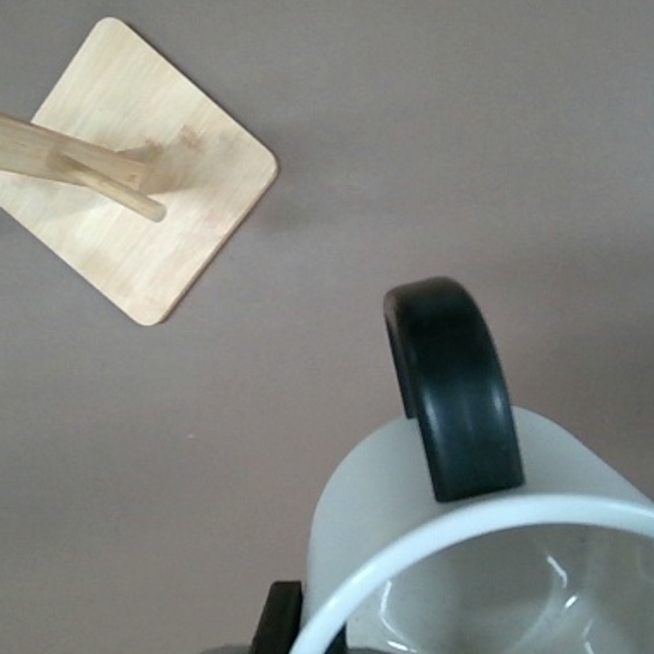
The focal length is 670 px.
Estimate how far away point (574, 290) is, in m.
0.48
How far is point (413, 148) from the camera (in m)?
0.47
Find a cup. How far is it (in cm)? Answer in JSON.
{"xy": [469, 488], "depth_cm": 11.8}
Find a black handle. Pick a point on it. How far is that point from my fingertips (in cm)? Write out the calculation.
Where the fingertips would meet: pixel (306, 643), depth ≈ 16.4 cm
Black handle: pixel (442, 350), depth ≈ 11.8 cm
Ahead = object depth − fingertip depth = 11.8 − 16.4 = -4.6 cm
Right of the fingertips ≈ 2.7 cm
Down from the fingertips ≈ -7.0 cm
Total distance = √(ahead² + right² + down²) = √((-4.6)² + 2.7² + (-7.0)²) = 8.8 cm
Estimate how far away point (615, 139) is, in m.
0.46
